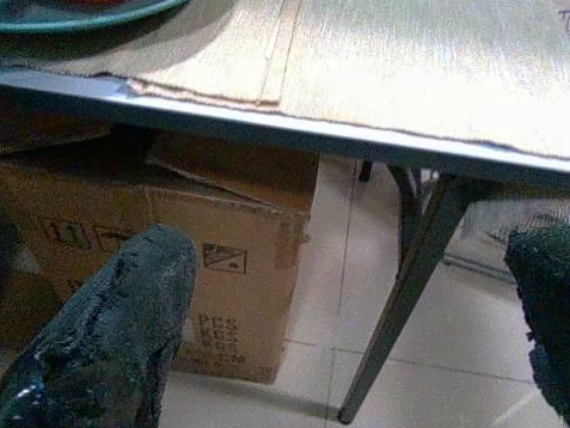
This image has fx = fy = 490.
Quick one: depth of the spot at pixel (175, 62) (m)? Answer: Its depth is about 0.287 m.
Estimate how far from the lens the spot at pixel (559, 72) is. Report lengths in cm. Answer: About 31.5 cm.
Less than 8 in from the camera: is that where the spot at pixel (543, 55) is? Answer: Nope
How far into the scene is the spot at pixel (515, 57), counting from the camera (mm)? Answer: Somewhere near 321 mm.
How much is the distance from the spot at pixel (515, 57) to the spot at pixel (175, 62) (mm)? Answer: Roughly 226 mm in a straight line.
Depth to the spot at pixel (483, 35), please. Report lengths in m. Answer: 0.337 m or so.
